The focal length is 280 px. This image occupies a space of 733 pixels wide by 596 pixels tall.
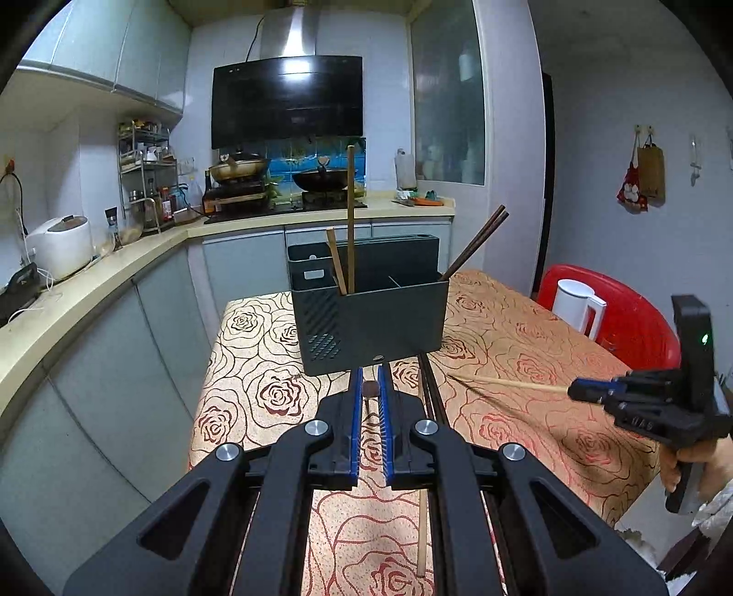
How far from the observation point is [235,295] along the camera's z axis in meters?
1.16

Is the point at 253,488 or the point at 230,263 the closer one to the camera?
the point at 253,488

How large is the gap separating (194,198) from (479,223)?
150.2 centimetres

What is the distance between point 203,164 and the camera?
51.60 inches

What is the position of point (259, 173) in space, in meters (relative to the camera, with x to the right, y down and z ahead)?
(-0.512, -0.625, 1.184)

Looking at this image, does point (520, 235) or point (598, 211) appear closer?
point (520, 235)

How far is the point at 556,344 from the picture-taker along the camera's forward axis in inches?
16.36

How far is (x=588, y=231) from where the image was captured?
5.303 ft

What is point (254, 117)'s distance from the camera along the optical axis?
46.52 inches

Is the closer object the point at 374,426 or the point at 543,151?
the point at 374,426

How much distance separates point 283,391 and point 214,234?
0.95 m

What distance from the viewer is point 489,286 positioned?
0.65m

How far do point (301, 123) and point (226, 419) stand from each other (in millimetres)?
1483

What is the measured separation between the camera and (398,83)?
1.34 m

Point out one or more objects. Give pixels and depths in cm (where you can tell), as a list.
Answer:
- dark organizer box [371,317]: 35.9 cm
- worktop [257,367]: 38.7 cm
- dark brown chopstick [370,389]

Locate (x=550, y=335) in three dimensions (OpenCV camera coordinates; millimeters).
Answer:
(341, 58, 441)

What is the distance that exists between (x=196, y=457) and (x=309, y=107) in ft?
5.18

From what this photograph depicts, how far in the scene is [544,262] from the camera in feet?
7.00
